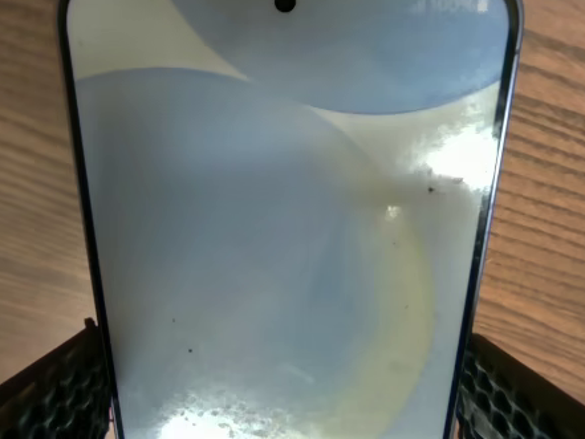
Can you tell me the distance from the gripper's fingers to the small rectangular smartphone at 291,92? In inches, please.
2.2
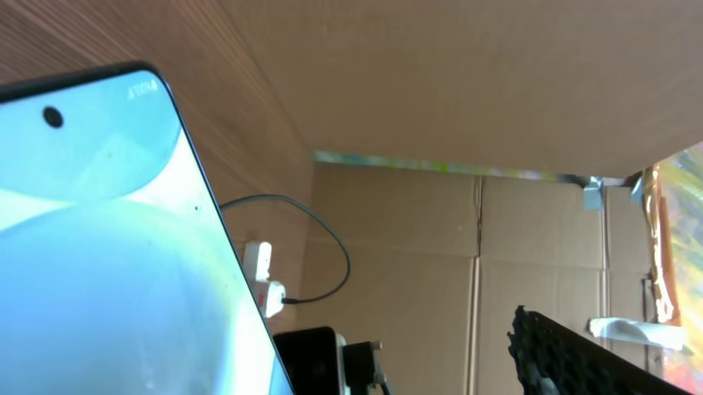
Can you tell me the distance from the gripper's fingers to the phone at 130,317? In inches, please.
2.0
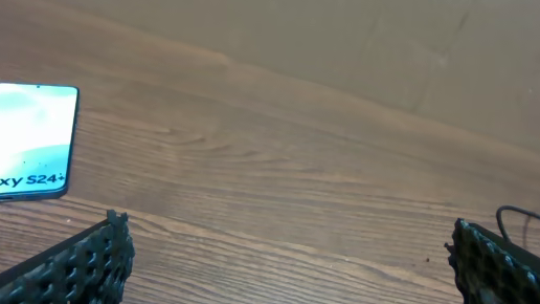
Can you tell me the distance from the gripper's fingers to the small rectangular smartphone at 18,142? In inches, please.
12.2
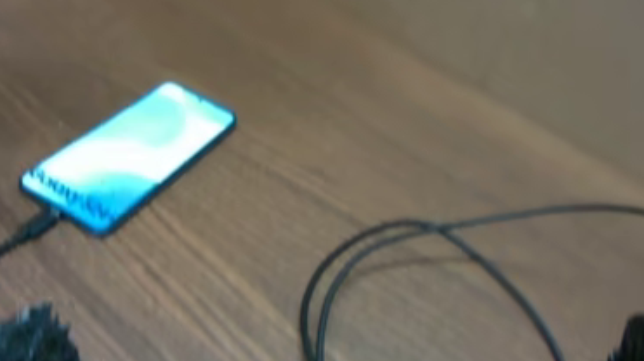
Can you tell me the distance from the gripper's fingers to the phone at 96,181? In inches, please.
13.4
